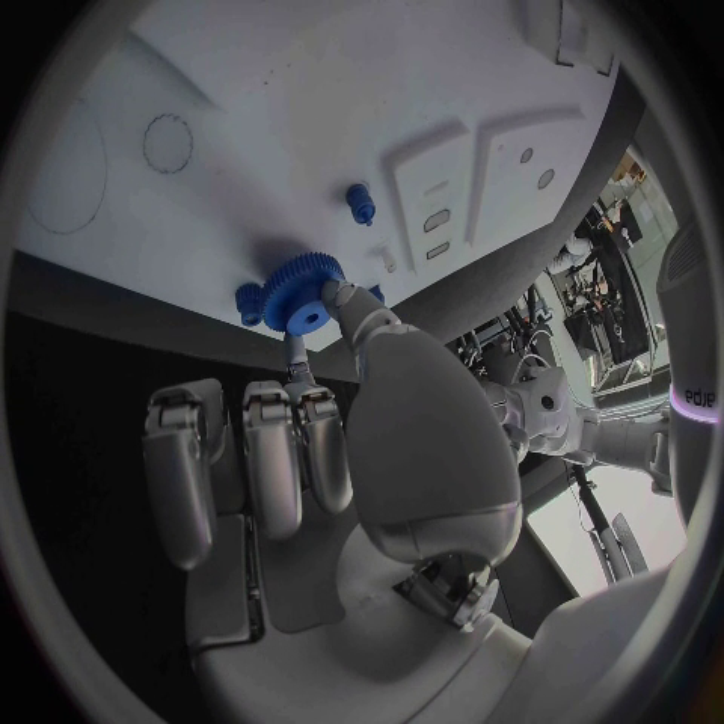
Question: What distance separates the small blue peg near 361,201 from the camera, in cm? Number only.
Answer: 9.9

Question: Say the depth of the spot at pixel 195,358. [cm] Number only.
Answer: 17.9

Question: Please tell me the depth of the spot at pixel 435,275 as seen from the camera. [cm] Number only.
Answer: 22.0

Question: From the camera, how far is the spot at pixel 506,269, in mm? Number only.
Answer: 287

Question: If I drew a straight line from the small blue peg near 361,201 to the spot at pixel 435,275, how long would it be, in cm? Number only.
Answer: 15.1

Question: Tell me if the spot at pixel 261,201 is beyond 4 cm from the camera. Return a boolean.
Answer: true

